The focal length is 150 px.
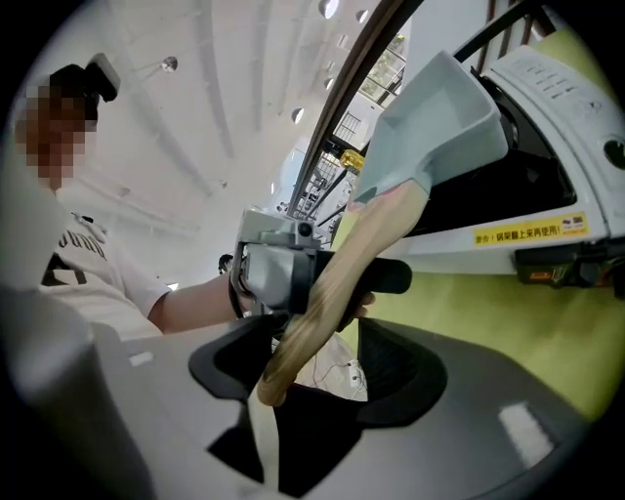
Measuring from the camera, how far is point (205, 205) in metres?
3.808

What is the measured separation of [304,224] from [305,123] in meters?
7.250

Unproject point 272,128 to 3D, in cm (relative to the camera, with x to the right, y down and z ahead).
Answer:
(-159.5, -435.4, 468.6)

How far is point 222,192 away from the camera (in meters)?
4.078

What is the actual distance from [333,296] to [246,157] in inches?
223.53

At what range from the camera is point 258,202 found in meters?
4.673

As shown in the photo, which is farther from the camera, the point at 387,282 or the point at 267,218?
the point at 267,218

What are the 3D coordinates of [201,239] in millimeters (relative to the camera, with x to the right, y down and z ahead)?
(-3422, -97, 3836)

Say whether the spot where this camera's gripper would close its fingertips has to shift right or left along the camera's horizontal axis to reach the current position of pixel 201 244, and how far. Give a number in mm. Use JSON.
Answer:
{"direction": "left", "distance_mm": 3418}

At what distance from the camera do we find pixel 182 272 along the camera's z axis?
11.378ft

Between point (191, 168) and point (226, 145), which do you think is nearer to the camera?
point (191, 168)

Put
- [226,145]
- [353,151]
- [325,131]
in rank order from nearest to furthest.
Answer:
1. [353,151]
2. [325,131]
3. [226,145]

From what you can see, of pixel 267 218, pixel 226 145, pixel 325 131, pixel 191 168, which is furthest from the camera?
pixel 226 145

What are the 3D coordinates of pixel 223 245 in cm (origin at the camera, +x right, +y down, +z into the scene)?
(-285.8, 8.2, 417.9)

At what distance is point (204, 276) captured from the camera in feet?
12.709

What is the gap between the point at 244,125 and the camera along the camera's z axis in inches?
145.75

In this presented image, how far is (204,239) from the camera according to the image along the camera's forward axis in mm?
3879

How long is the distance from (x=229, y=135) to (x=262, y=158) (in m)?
1.427

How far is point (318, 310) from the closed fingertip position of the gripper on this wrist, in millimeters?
17

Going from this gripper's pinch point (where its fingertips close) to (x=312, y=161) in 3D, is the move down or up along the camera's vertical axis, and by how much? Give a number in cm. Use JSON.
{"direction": "up", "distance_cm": 50.8}

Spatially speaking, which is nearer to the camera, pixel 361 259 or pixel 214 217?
pixel 361 259

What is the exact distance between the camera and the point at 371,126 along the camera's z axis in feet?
17.610

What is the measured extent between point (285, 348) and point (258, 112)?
6.121 meters

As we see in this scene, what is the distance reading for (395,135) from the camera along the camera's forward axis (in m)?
0.192

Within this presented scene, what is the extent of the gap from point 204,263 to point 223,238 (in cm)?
95.2

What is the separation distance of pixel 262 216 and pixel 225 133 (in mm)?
4882

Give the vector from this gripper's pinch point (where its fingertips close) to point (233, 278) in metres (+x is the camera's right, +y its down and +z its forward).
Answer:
(-0.083, -0.013, 0.044)
